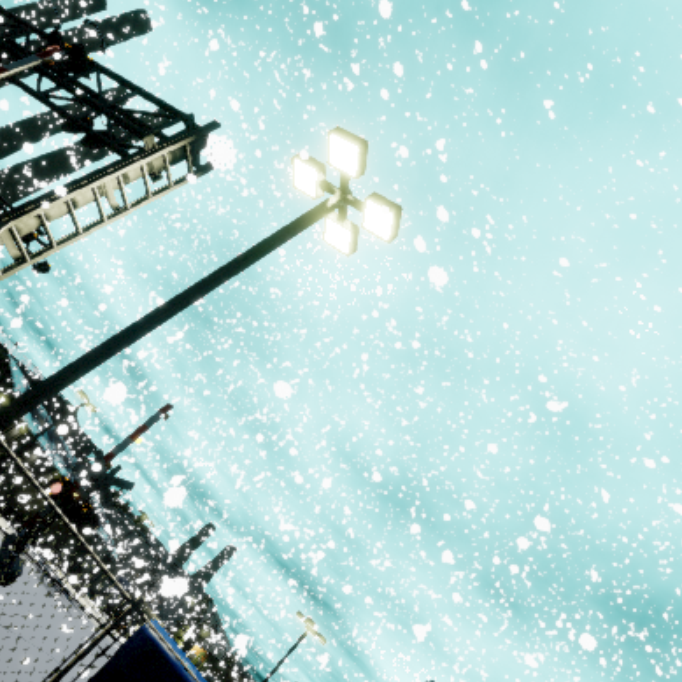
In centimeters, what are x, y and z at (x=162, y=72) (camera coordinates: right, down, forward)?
(-201, -300, 615)

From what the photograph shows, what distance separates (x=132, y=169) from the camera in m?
9.35

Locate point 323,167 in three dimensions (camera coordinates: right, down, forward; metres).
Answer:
(-0.35, -3.23, 10.33)

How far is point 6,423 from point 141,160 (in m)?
4.86

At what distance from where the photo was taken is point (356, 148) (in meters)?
9.29

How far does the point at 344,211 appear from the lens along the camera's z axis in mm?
10522

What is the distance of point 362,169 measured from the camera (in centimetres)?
963

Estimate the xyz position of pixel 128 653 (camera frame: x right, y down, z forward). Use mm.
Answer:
(-1844, 2684, 4822)

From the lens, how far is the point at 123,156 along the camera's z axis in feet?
35.4

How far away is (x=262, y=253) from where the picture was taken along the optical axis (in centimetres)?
918

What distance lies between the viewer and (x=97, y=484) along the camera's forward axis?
16362mm

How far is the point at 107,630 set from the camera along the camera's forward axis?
196 inches

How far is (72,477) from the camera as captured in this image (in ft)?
188
